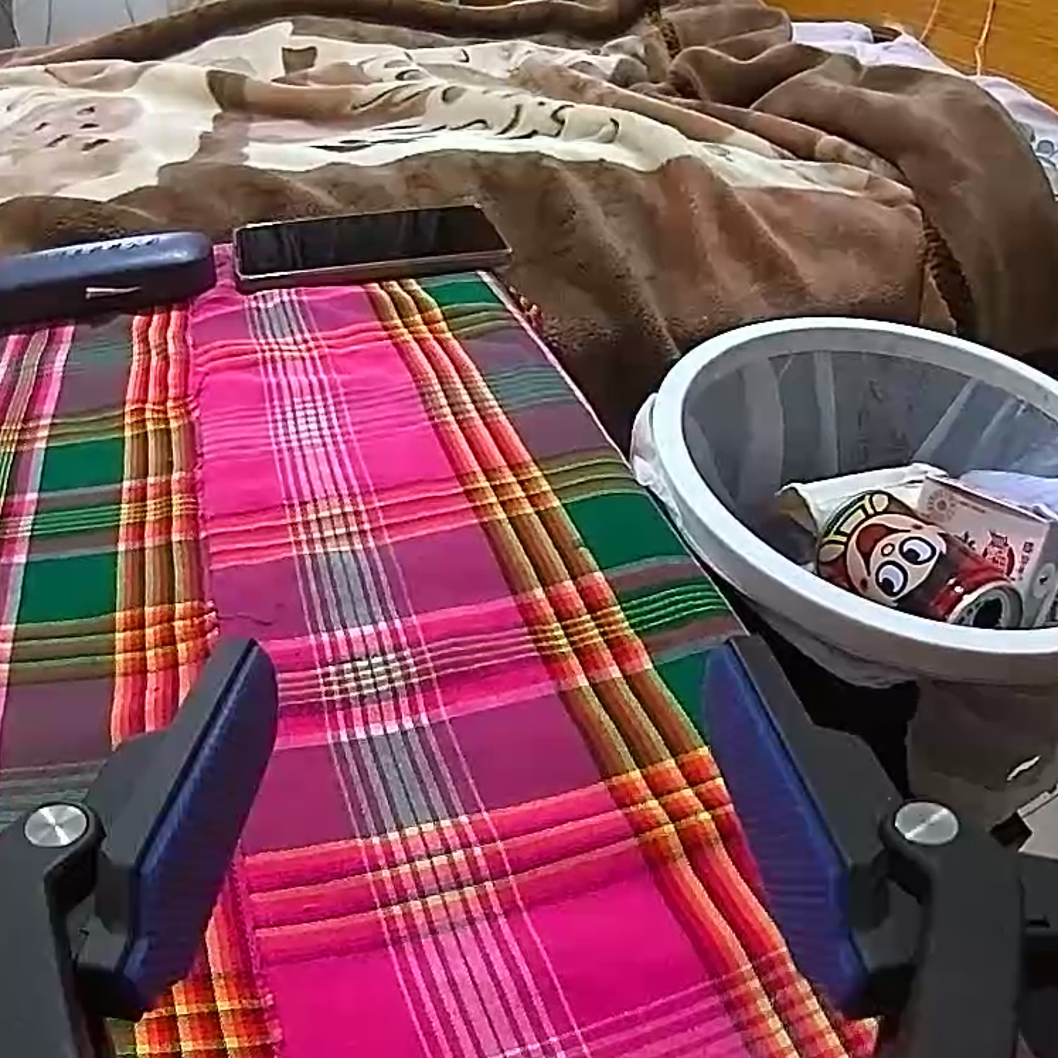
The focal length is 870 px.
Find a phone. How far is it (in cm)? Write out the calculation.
Pixel: (354, 247)
Endpoints: (235, 258), (499, 235)
Apparent span = √((499 - 235)² + (258 - 235)²) = 265 px
Real span ≈ 15.3 cm
Distance from the camera = focal length · real span / apparent span = 870 · 15.3 / 265 = 50.2 cm
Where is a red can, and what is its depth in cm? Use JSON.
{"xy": [874, 547], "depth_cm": 31.6}
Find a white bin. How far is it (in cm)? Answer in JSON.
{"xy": [779, 400], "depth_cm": 42.8}
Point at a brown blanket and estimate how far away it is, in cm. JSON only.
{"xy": [677, 170], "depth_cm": 77.3}
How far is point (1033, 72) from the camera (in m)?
1.114
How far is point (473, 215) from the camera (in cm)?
52.5
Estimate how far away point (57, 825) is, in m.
0.072
